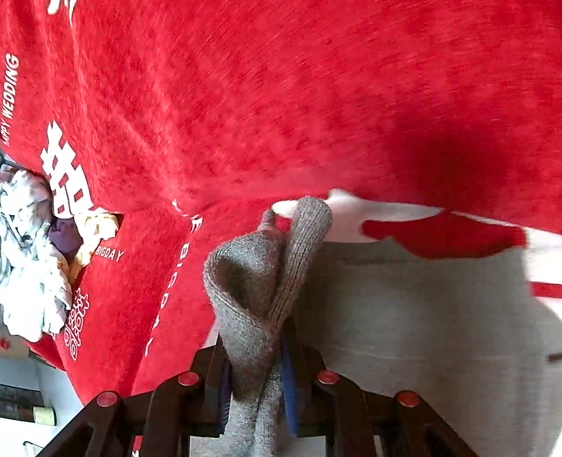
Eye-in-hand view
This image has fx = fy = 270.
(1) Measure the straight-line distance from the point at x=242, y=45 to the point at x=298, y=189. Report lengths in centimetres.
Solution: 14.6 cm.
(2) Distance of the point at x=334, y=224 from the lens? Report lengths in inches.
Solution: 10.0 in.
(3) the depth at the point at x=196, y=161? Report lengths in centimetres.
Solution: 22.9 cm.
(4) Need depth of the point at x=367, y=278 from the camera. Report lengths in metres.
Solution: 0.200 m.
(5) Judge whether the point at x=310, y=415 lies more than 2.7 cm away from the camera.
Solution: Yes.
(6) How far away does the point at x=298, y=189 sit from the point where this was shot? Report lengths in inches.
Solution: 10.0 in.
